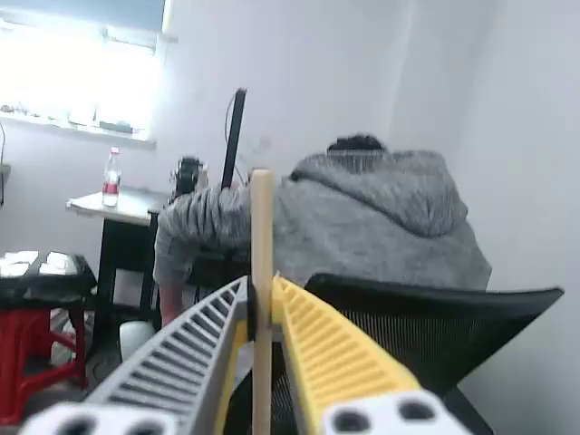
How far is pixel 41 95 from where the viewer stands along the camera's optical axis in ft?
6.59

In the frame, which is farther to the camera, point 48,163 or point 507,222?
point 48,163

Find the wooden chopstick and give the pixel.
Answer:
[261, 236]

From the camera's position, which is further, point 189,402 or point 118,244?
point 118,244

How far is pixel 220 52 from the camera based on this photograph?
196.7cm

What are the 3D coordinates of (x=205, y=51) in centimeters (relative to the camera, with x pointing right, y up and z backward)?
(-35.6, 76.9, -196.5)

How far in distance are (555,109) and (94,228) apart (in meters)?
1.95

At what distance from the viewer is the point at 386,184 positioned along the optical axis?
0.75 meters

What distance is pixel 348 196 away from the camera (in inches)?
29.69

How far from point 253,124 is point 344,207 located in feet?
4.50

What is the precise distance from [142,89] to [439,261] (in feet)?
5.71

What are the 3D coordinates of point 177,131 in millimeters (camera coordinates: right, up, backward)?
(-504, 396, -2018)

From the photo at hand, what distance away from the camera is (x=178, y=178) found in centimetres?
113.7

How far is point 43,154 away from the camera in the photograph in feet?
6.55

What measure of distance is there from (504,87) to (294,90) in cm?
94.4

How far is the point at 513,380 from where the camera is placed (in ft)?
3.93

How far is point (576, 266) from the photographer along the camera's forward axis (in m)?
1.03

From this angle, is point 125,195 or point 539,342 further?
point 125,195
